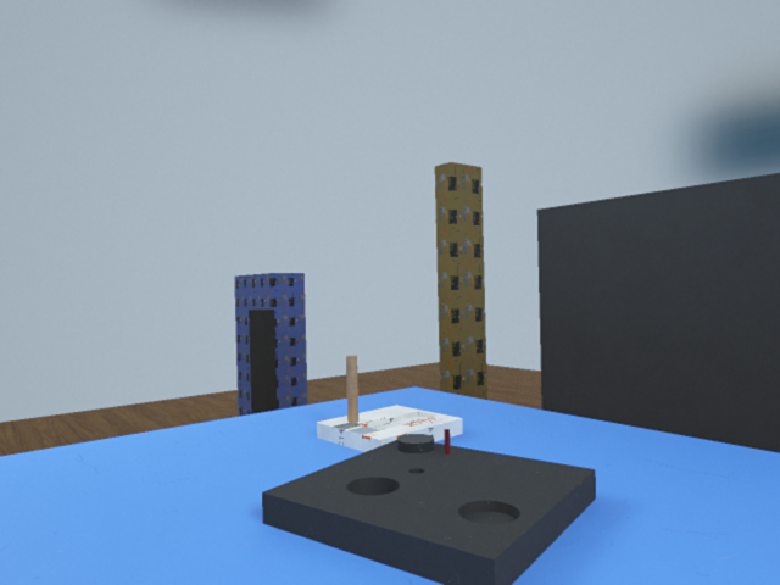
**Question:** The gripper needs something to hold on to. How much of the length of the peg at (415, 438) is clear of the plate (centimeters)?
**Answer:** Approx. 0.8 cm.

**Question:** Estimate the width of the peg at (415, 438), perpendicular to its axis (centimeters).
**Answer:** Approx. 2.9 cm.

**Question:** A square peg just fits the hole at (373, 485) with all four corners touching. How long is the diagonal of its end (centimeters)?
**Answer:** Approx. 3.4 cm.

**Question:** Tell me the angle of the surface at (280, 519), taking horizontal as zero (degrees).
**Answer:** Approx. 90 degrees.

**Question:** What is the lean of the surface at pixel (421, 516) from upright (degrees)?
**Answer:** Approx. 90 degrees.

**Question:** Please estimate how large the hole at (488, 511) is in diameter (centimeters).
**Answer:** Approx. 3.4 cm.

